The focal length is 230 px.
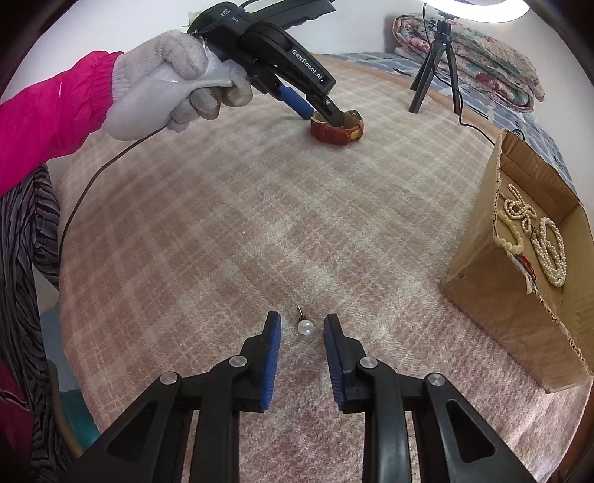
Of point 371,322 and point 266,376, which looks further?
point 371,322

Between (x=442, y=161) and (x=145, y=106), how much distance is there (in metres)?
0.299

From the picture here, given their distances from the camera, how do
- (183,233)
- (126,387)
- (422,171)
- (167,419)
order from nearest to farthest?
(167,419), (126,387), (183,233), (422,171)

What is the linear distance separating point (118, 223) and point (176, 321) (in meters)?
0.140

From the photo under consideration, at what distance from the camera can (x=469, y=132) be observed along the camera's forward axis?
0.259 meters

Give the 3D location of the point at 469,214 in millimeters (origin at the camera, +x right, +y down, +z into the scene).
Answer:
(160, -41, 168)

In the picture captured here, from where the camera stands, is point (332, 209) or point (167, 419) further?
point (332, 209)

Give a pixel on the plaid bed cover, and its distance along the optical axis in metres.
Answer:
(260, 223), 0.169 metres

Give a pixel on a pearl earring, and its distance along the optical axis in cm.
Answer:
(305, 328), 12.8 cm

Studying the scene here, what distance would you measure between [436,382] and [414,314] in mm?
75

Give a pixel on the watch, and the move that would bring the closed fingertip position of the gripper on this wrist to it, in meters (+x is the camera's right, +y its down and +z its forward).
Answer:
(337, 132), offset (0.038, -0.162, 0.073)

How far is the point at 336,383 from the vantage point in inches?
2.91

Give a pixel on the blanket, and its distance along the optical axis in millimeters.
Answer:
(223, 223), 171 millimeters

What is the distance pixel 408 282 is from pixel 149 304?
7.26 inches

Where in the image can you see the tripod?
(439,49)

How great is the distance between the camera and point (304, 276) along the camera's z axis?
0.483ft

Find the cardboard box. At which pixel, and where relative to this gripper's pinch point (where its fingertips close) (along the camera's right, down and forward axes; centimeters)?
[494,297], offset (11.2, -1.4, -3.4)

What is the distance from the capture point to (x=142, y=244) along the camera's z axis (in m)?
0.167

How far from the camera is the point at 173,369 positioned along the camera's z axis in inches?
4.68

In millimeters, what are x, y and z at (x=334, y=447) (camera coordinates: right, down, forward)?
(20, 105, 95)

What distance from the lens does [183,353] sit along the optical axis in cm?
12.4

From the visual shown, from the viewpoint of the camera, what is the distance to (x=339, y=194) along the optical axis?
0.180 metres

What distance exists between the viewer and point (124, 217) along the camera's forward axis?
0.186m
